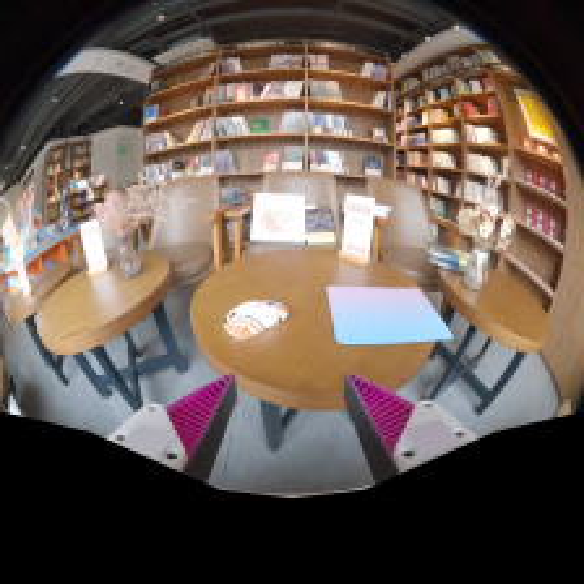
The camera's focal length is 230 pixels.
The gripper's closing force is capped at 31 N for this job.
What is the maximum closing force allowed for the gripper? The closing force may be at most 31 N.
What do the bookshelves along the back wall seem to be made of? Wood
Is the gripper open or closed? It is open
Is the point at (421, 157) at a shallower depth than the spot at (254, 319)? no
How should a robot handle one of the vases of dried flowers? Grip the vase gently around its body and keep it upright, without touching the brittle flowers.
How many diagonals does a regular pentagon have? A regular pentagon has five diagonals.
